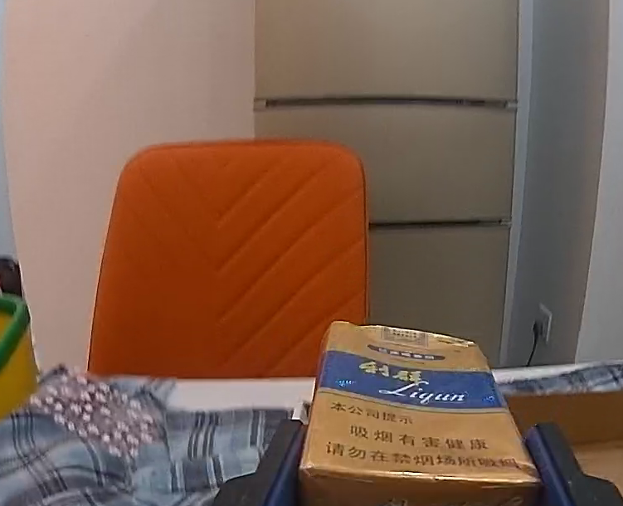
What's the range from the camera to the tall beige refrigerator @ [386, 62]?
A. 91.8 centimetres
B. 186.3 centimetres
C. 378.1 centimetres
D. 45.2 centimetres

A

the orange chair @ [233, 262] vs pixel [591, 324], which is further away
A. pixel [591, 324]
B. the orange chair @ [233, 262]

A

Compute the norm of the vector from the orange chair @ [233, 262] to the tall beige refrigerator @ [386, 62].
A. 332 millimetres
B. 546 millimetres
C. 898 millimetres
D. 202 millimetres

B

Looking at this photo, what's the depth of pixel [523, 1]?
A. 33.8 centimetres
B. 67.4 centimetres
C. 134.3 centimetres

C

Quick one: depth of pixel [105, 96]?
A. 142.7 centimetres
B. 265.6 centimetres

A

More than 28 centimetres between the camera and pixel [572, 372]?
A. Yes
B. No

A

